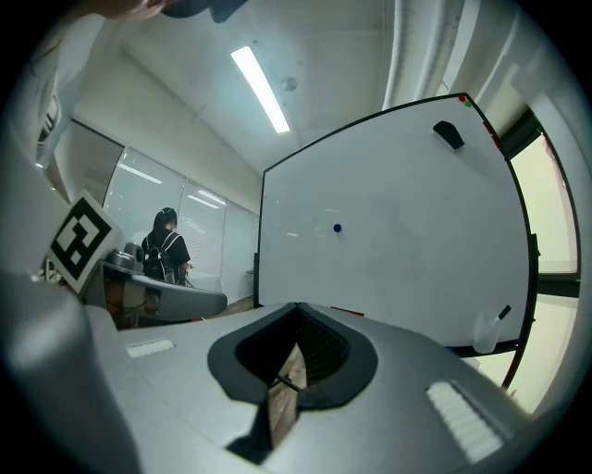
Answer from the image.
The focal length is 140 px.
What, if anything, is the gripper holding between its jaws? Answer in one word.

Nothing

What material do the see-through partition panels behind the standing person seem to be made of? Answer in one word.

Glass

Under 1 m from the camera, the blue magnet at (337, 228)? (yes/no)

yes

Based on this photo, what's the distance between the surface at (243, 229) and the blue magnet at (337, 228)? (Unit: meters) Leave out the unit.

3.36

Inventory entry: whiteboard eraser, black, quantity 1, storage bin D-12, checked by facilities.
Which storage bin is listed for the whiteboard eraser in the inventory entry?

Storage bin D-12

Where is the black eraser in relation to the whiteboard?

The black eraser is on the upper right part of the whiteboard.

